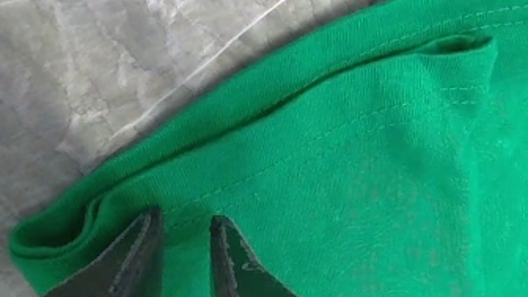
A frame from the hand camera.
> What is the projected distance from the fingertips to the green cloth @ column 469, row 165 along the approach direction? (Unit: cm)
roughly 4.1 centimeters
> How far left/right must the TCP travel to sit in line with the green cloth? (Unit: cm)
right: 8.8 centimeters
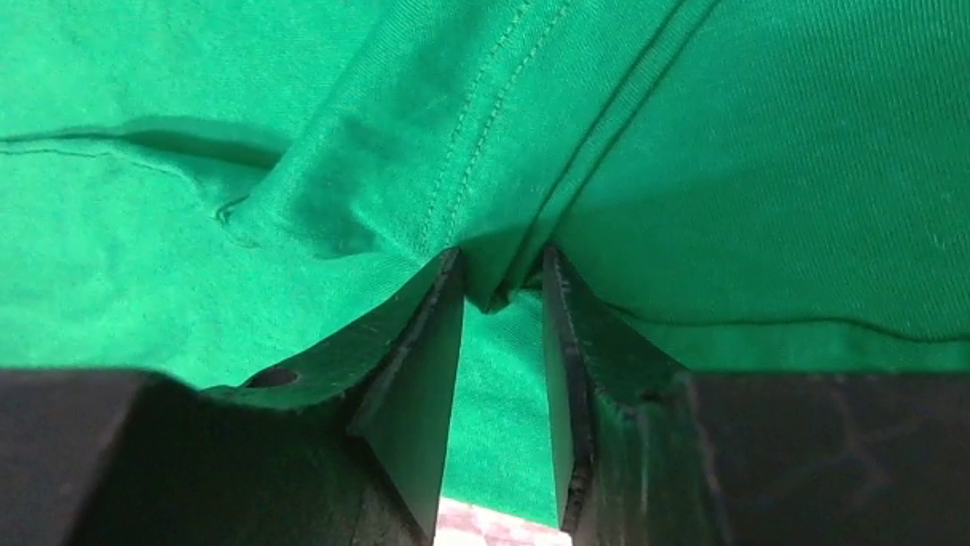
> What is the projected distance from the fingertips to the green cloth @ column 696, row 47 along the approach direction? (Unit: cm)
roughly 1.1 centimeters
> How far left/right must the TCP travel to sit in line with the green cloth? (Unit: cm)
right: 3.6 centimeters
